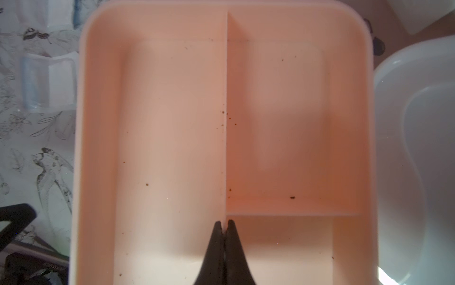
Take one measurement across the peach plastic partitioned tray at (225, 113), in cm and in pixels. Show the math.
True span ~ 15.8 cm
Edges: (76, 143), (372, 143)
Apparent span = 372 - 76 = 296 px
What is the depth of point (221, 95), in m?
0.104
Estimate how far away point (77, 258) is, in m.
0.082
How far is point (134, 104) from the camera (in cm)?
10.4
